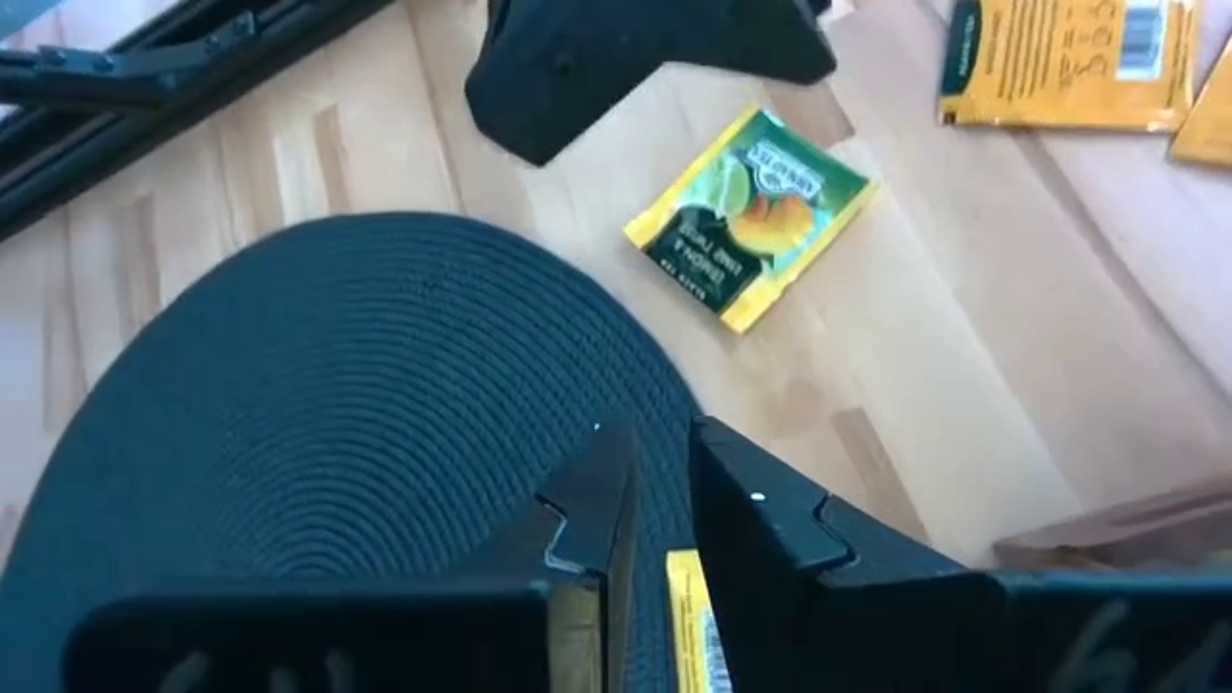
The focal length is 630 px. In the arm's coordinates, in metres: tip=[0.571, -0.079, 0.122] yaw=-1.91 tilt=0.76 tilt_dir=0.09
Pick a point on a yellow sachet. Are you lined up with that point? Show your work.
Yellow sachet: pixel (686, 620)
Spot straight below the gripper: (768, 500)
Offset right in the picture ~ -0.029 m
Offset up in the picture ~ -0.039 m
Picture right, in the arm's axes = (cos(yaw), sin(yaw)) = (cos(-1.91), sin(-1.91)) = (-0.333, -0.943)
Picture up, in the arm's axes = (-sin(yaw), cos(yaw)) = (0.943, -0.333)
Move = offset right * picture right + offset up * picture up = -0.029 * (-0.333, -0.943) + (-0.039) * (0.943, -0.333) = (-0.027, 0.040) m
Target = tip + move = (0.571, -0.079) + (-0.027, 0.040) = (0.544, -0.039) m
Length of the move = sqrt((-0.027)**2 + 0.040**2) = 0.048 m
Lined up (within 0.02 m)? 0.048 >= 0.02, so no
